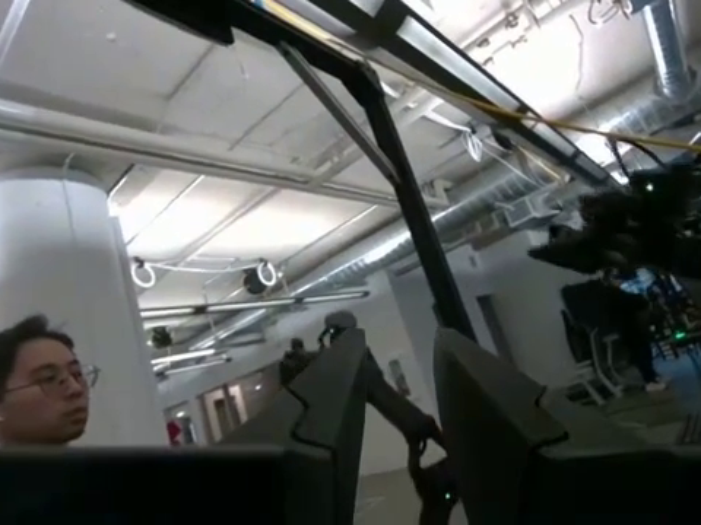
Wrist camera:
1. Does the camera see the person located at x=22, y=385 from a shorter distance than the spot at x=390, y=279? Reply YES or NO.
YES.
